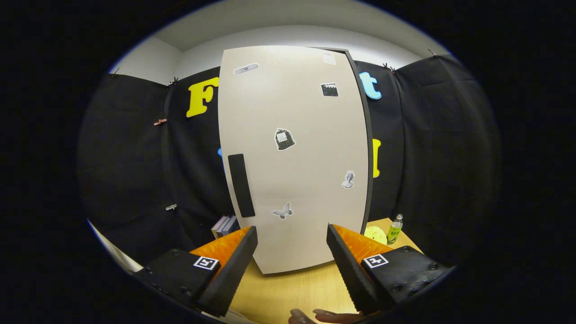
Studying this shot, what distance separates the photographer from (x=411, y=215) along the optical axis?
827 mm

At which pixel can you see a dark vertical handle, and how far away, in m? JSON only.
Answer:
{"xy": [240, 185], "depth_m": 0.284}

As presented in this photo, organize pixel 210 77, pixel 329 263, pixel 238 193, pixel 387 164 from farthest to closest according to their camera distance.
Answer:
pixel 387 164, pixel 210 77, pixel 329 263, pixel 238 193

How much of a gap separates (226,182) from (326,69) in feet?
2.561

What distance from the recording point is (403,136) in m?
0.872

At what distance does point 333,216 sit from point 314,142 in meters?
0.215

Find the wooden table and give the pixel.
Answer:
[288,292]

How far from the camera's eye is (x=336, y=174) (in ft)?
1.059

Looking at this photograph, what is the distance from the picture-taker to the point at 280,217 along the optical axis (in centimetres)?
31.5

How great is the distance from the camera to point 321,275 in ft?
1.447

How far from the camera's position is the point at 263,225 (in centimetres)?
31.1

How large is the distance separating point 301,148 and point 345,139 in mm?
106

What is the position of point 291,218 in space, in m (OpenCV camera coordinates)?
(-0.001, 0.133, 0.321)

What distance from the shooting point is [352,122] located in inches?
12.17

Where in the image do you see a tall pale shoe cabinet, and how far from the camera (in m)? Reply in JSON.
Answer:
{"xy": [294, 157], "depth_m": 0.298}

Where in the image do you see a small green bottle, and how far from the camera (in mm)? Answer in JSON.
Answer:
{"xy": [395, 228], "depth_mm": 518}

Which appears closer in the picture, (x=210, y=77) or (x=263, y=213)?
(x=263, y=213)

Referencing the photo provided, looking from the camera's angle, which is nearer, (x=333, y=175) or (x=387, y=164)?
(x=333, y=175)

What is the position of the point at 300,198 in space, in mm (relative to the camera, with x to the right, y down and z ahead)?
(20, 76, 315)

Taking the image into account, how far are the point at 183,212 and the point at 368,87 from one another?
163.4cm

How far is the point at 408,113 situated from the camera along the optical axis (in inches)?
30.88
